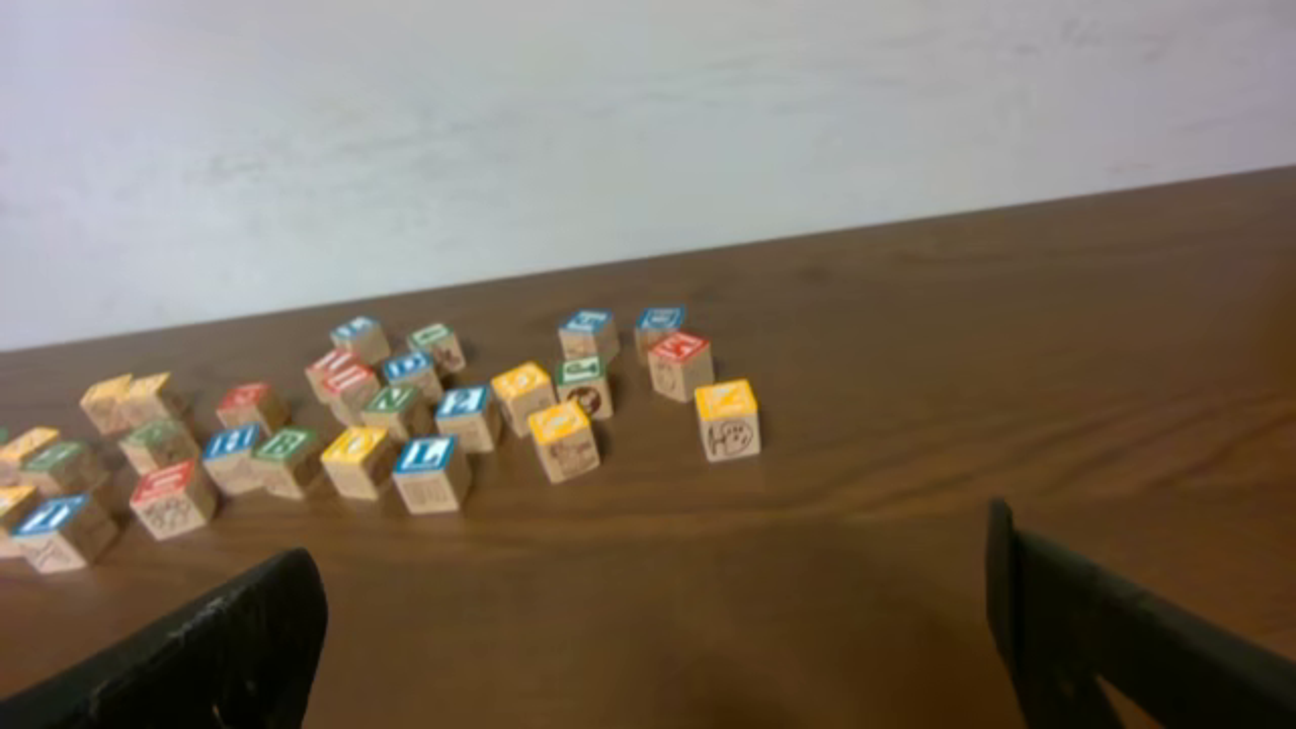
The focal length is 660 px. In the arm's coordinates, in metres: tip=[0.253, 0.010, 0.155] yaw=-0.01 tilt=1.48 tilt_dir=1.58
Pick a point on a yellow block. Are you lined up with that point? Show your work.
Yellow block: at (725, 401)
Spot straight below the gripper: below the picture
Offset right in the picture ≈ 0.022 m
Offset up in the picture ≈ 0.230 m
Picture right, in the arm's axes = (cos(yaw), sin(yaw)) = (cos(-0.01), sin(-0.01)) = (1.000, -0.010)
Picture up, in the arm's axes = (-sin(yaw), cos(yaw)) = (0.010, 1.000)
Move = offset right * picture right + offset up * picture up = 0.022 * (1.000, -0.010) + 0.230 * (0.010, 1.000) = (0.024, 0.230) m
Goal = tip + move = (0.253, 0.010) + (0.024, 0.230) = (0.277, 0.240) m
Length of the move = sqrt(0.024^2 + 0.230^2) = 0.231 m
Lined up (within 0.02 m)? 0.231 >= 0.02, so no
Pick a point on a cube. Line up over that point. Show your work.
Cube: at (434, 474)
Spot straight below the gripper: below the picture
Offset right in the picture ≈ -0.135 m
Offset up in the picture ≈ 0.206 m
Picture right, in the arm's axes = (cos(yaw), sin(yaw)) = (cos(-0.01), sin(-0.01)) = (1.000, -0.010)
Picture up, in the arm's axes = (-sin(yaw), cos(yaw)) = (0.010, 1.000)
Move = offset right * picture right + offset up * picture up = -0.135 * (1.000, -0.010) + 0.206 * (0.010, 1.000) = (-0.133, 0.207) m
Goal = tip + move = (0.253, 0.010) + (-0.133, 0.207) = (0.120, 0.217) m
Length of the move = sqrt((-0.133)^2 + 0.207^2) = 0.246 m
Lined up already (within 0.02 m)? 0.246 >= 0.02, so no
